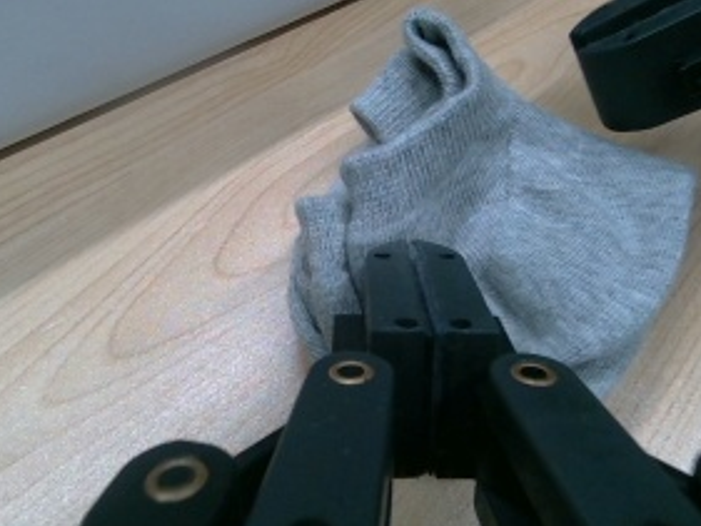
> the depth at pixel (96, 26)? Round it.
14 centimeters
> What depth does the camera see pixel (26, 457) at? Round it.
11 centimeters
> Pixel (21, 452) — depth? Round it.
11 centimeters
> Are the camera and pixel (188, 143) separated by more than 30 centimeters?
no
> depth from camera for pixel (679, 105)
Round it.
12 centimeters
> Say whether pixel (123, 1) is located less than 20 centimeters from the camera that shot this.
yes
